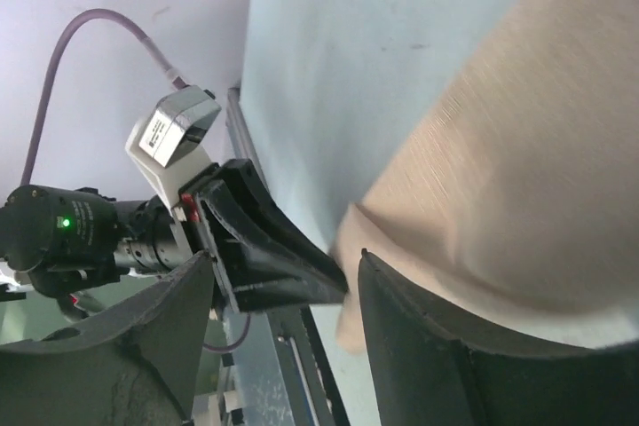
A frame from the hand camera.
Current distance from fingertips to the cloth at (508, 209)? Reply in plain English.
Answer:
I'd put it at 9.1 cm.
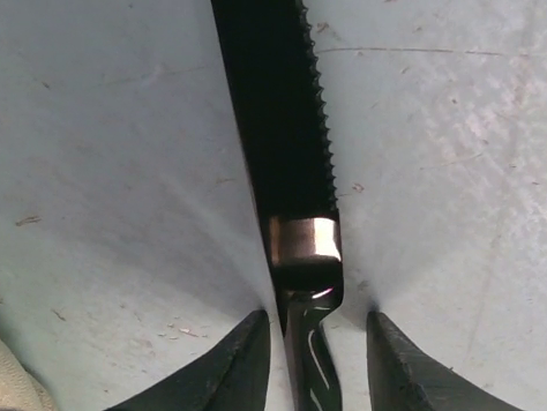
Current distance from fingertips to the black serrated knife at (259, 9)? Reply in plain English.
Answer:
I'd put it at 8.8 cm.
